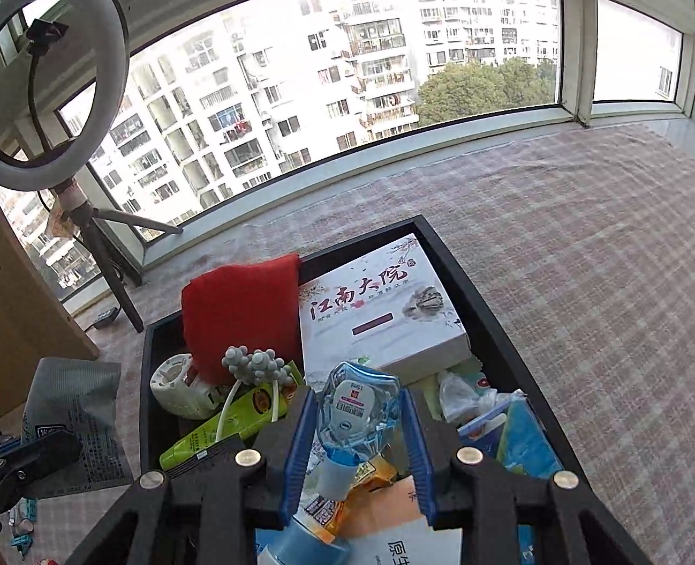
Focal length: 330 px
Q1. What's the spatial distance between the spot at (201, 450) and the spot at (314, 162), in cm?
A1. 43.0 centimeters

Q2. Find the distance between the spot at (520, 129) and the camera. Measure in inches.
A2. 19.6 inches

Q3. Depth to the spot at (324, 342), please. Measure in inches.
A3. 9.9 inches

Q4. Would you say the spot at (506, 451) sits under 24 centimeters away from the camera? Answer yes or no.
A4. Yes

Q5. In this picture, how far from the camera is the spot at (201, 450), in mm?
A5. 205 millimeters

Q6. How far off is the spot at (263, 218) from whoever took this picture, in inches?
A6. 18.4 inches

